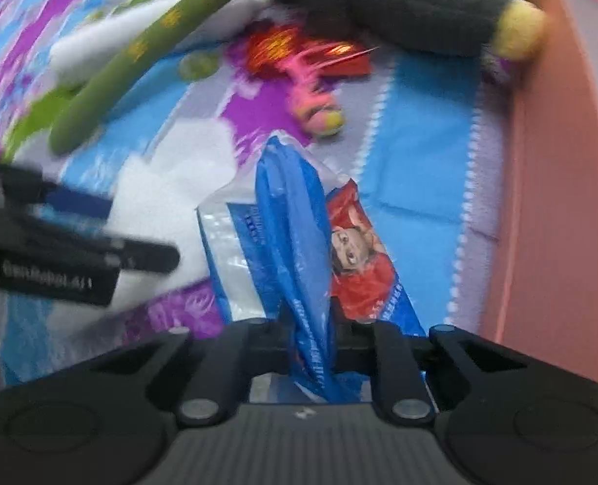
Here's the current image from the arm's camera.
| range delta the surface at (29, 128) minus the surface at (385, 329) | 6.8 inches |
| the surface at (166, 171) depth (from camera) | 9.9 inches |
| farther target (the surface at (274, 152), the surface at (268, 93)) | the surface at (268, 93) |
| distance the surface at (215, 148) to the surface at (29, 128) | 8.4 inches |
| the surface at (215, 148) distance from lens | 9.8 inches |
| the surface at (494, 372) depth | 3.0 inches |
| direct distance the surface at (385, 329)–the surface at (166, 171) | 8.2 inches |
